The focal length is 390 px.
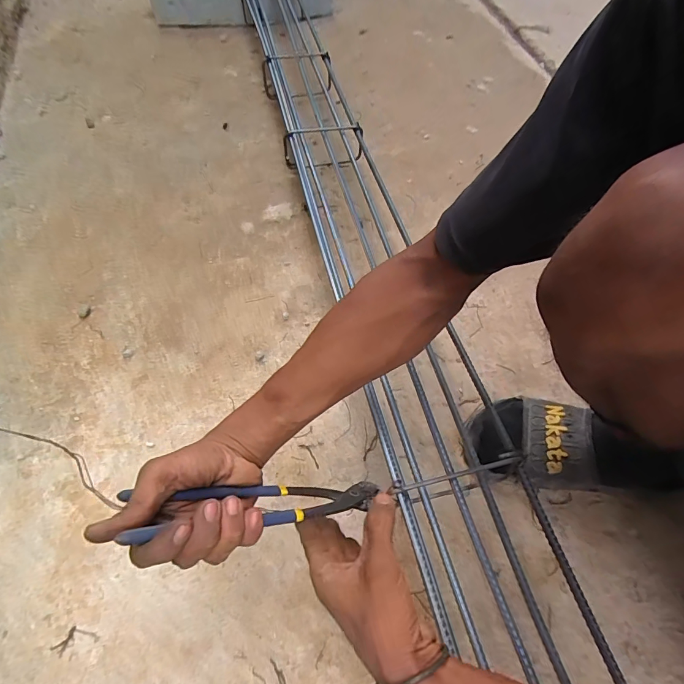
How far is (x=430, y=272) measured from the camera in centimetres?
31.4

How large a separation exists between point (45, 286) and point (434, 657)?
2.323 feet

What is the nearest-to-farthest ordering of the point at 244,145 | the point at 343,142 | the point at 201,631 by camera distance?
the point at 201,631 → the point at 343,142 → the point at 244,145

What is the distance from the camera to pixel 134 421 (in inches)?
20.03

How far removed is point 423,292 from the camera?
32.1 centimetres

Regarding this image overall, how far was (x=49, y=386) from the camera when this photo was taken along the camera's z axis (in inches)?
20.98

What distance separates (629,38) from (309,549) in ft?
1.25

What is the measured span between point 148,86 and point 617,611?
50.10 inches

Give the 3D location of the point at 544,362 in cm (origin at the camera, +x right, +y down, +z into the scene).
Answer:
(29.4, 3.0, 56.2)

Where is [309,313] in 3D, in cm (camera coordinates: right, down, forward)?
(-4.9, -4.4, 59.5)

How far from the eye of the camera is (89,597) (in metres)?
0.41

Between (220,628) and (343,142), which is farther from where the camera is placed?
(343,142)

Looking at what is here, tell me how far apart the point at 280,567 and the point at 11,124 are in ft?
3.49

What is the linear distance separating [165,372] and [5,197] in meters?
0.52

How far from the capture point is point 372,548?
10.70 inches

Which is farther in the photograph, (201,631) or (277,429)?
(201,631)

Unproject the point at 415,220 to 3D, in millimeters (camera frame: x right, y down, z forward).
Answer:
(133, -218, 698)

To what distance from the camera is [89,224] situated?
685 mm

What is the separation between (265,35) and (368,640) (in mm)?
1283

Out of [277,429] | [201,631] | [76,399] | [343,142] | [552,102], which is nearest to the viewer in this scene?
[552,102]

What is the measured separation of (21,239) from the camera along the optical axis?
0.67 m

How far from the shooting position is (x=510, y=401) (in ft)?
1.65

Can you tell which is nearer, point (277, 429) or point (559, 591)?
point (277, 429)
